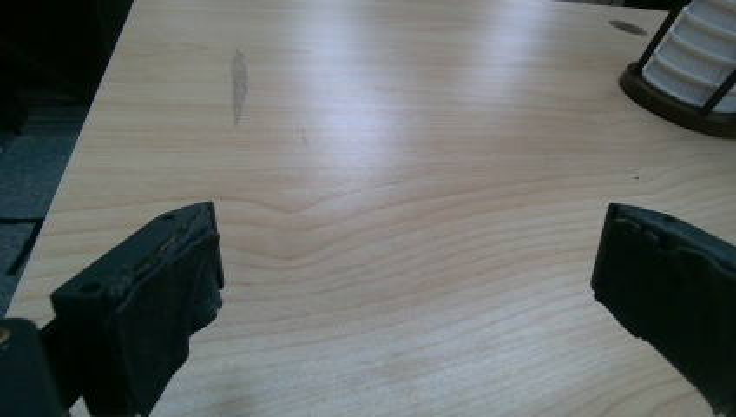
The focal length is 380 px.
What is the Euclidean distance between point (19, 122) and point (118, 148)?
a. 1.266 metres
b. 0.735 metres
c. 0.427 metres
a
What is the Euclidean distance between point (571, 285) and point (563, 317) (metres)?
0.019 metres.
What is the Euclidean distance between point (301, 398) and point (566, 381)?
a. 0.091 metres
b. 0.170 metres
a
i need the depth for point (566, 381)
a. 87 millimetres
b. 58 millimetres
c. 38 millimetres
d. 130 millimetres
d
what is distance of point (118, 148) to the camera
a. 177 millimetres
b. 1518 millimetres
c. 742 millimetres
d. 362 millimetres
a
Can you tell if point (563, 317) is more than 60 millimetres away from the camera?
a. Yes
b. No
a
